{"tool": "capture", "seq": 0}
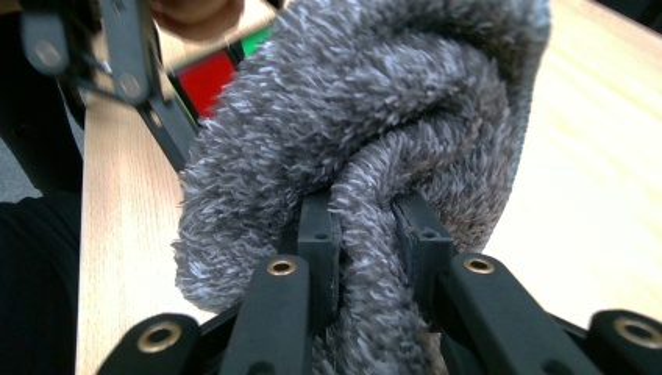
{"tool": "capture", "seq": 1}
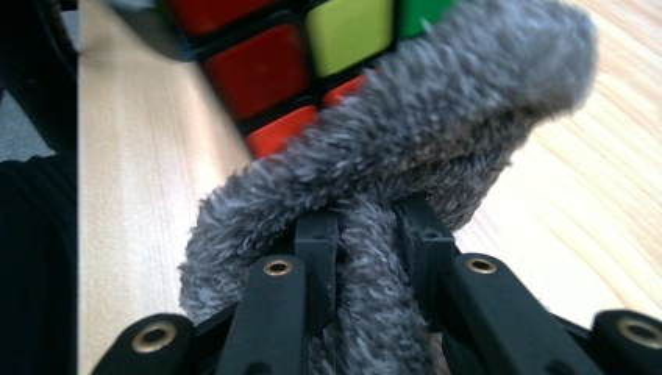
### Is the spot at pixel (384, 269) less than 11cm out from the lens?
Yes

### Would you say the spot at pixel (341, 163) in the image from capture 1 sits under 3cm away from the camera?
No

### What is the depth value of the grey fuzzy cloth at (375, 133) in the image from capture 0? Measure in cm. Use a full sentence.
From the lens, the grey fuzzy cloth at (375, 133) in the image from capture 0 is about 8.1cm away.

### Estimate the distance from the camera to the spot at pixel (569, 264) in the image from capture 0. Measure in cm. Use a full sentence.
Relative to the camera, the spot at pixel (569, 264) in the image from capture 0 sits at a depth of 20.0cm.

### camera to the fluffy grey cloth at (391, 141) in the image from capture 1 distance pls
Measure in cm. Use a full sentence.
Along the camera's viewing axis, the fluffy grey cloth at (391, 141) in the image from capture 1 is 7.9cm out.

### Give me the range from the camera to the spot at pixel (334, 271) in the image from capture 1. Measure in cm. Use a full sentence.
The camera's distance to the spot at pixel (334, 271) in the image from capture 1 comes out to 7.6cm.

